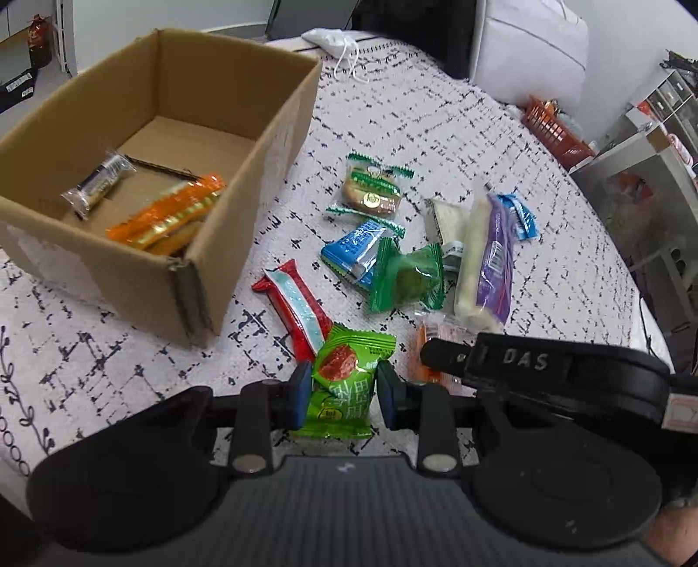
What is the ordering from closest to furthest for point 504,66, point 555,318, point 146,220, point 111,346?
point 146,220, point 111,346, point 555,318, point 504,66

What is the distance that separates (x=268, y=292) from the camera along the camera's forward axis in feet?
0.665

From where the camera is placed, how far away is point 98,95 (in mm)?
146

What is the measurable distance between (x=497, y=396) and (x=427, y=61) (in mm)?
567

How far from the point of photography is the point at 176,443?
60 mm

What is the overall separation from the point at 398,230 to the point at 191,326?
0.168 meters

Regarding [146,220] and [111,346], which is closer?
[146,220]

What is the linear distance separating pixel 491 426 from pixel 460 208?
242 millimetres

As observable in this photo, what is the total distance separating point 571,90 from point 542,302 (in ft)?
1.960

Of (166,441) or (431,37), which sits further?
(431,37)

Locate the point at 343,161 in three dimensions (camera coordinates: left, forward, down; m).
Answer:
(0.002, 0.281, -0.118)

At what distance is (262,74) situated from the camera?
0.665 ft

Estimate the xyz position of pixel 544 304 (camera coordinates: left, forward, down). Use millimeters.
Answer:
(-202, 284, 14)

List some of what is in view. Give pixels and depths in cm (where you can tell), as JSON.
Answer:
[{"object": "cloth", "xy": [436, 131], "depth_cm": 35.4}, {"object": "box", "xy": [243, 245]}]

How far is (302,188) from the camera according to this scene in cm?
25.5

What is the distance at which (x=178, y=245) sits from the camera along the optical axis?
4.51 inches

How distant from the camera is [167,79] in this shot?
0.206 meters

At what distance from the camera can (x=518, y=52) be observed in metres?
0.402
